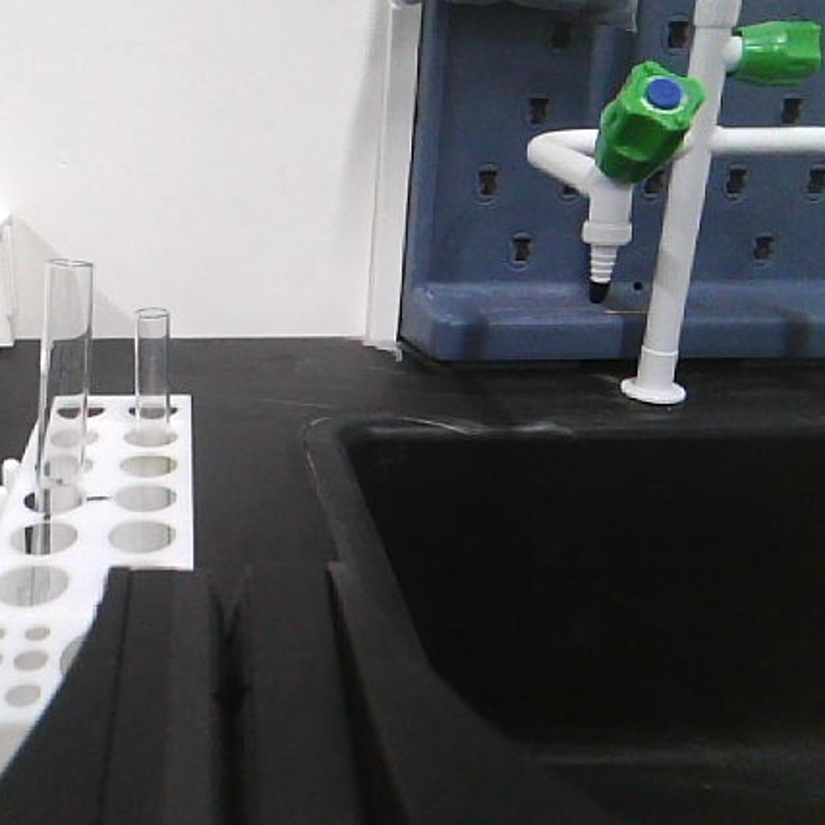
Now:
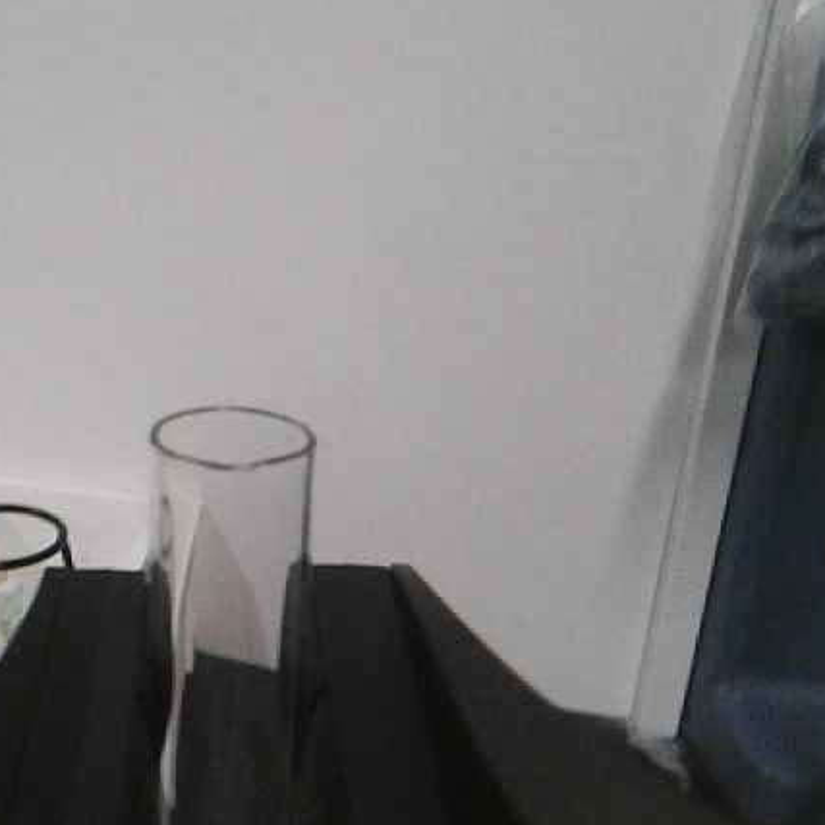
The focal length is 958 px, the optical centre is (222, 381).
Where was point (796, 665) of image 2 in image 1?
[465, 270]
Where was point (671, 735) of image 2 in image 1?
[393, 338]
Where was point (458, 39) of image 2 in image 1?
out of view
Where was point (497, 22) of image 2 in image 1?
out of view
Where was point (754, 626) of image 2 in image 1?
[435, 246]
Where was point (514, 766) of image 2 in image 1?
on the gripper
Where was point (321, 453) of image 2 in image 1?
[119, 159]
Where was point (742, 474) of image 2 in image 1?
[417, 133]
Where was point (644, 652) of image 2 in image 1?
[368, 284]
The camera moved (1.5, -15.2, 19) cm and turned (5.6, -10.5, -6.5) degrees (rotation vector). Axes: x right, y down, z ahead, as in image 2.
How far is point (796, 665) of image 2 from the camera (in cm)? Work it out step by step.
Same point in image 1: (465, 270)
Lens distortion: small
Without the rotation = (465, 270) rotated by (-5.6, 10.5, 6.5) degrees = (668, 400)
Disparity in y = 400 - 665 = -265 px
Pixels from centre = 400 - 381 = 19 px
Depth = (focal length · move down - pixels from centre · move ahead) / disparity = (958 · (-15.2) - 19 · 19) / (-265) = (-14561.6 - 361) / (-265) = -14922.6 / (-265) = 56.3 cm
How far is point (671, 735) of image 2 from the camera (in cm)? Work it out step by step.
Same point in image 1: (393, 338)
Lens distortion: small
Without the rotation = (393, 338) rotated by (-5.6, 10.5, 6.5) degrees = (581, 463)
Disparity in y = 463 - 735 = -272 px
Pixels from centre = 463 - 381 = 82 px
Depth = (focal length · move down - pixels from centre · move ahead) / disparity = (958 · (-15.2) - 82 · 19) / (-272) = (-14561.6 - 1558) / (-272) = -16119.6 / (-272) = 59.3 cm
